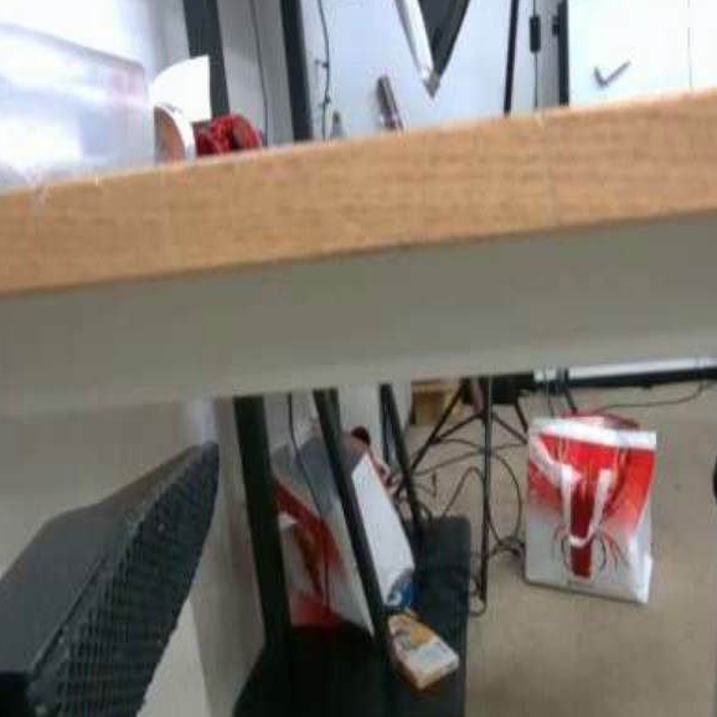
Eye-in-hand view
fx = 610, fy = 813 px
<question>In the real world, how wide is the red-and-white lobster-print bag (meters)?</question>
<answer>Approximately 0.27m</answer>
<question>How much distance separates the camera from the red-and-white lobster-print bag (meters)?</question>
<answer>Approximately 1.36m</answer>
